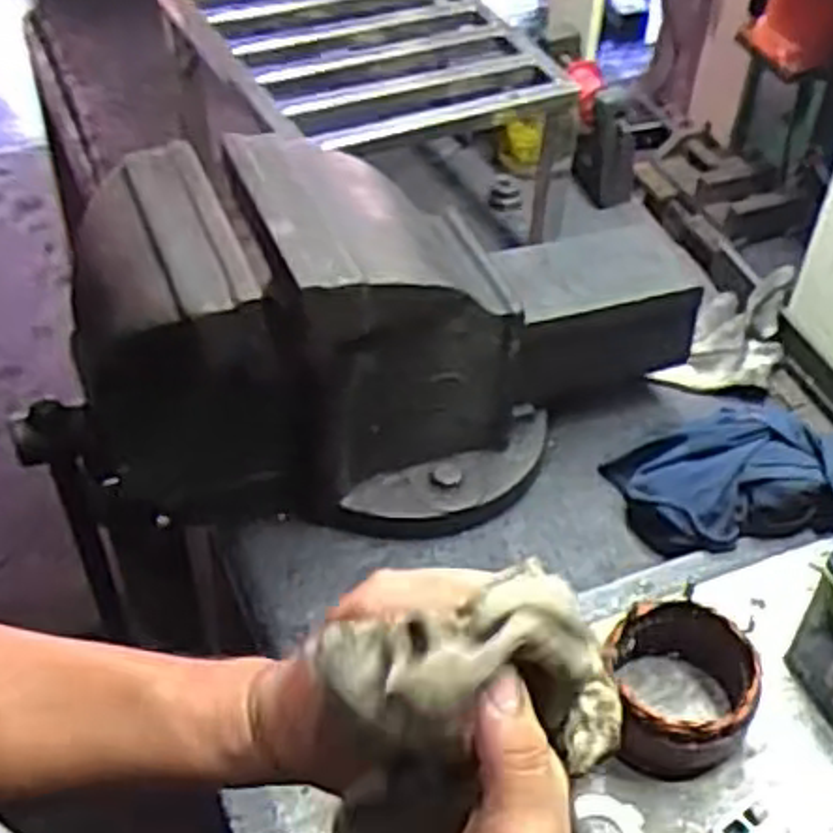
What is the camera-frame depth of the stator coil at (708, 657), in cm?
78.0
